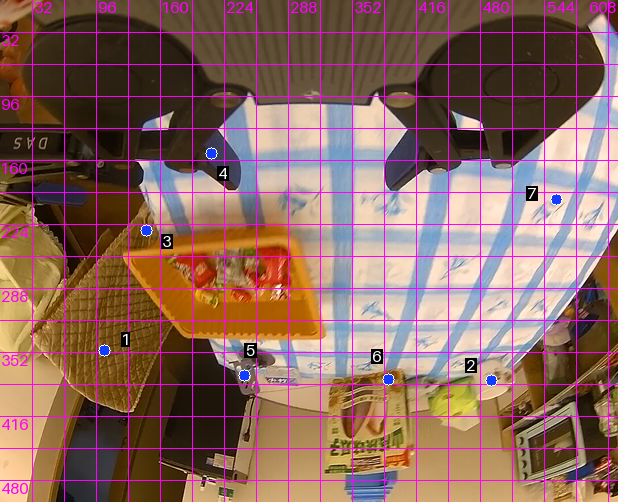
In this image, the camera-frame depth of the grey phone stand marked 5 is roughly 631 mm.
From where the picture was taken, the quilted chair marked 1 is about 694 mm away.
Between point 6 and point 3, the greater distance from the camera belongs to point 3.
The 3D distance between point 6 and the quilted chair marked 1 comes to 800 mm.
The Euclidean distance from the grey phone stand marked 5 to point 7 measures 695 mm.
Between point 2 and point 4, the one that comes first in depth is point 4.
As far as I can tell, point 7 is 315 mm from the camera.
